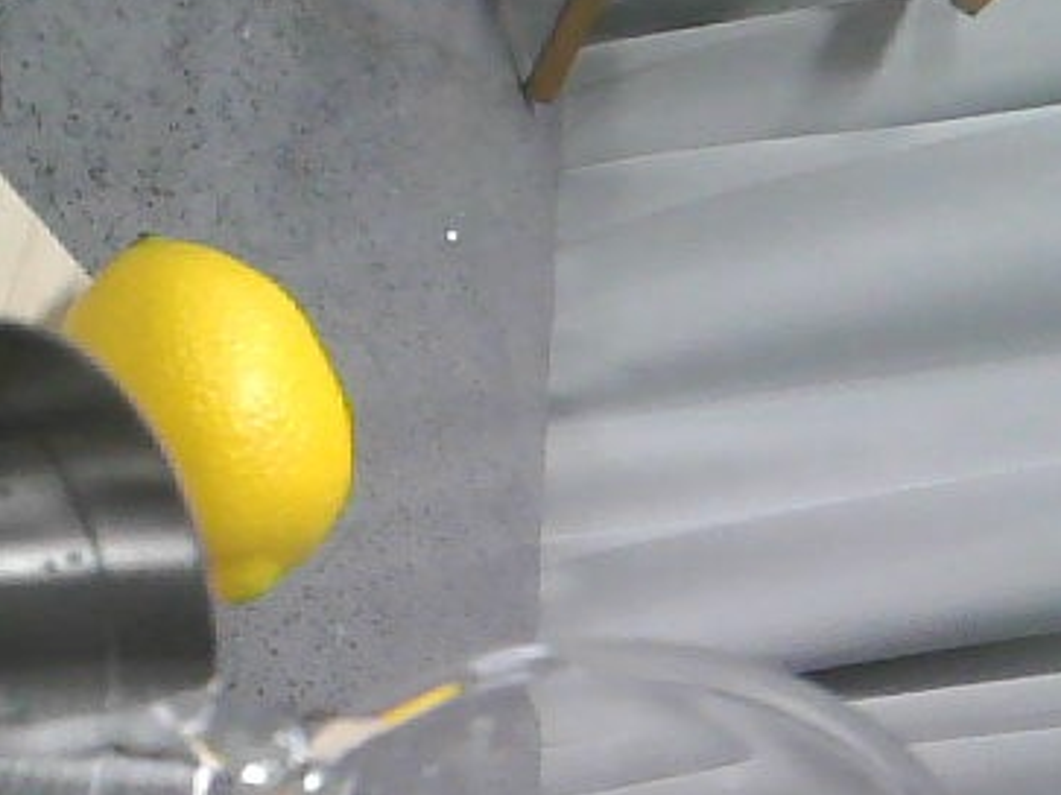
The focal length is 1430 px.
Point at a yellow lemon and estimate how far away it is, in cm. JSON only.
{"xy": [200, 334], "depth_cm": 32.2}
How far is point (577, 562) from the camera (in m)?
0.744
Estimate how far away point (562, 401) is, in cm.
81.0
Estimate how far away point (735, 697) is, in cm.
10.7
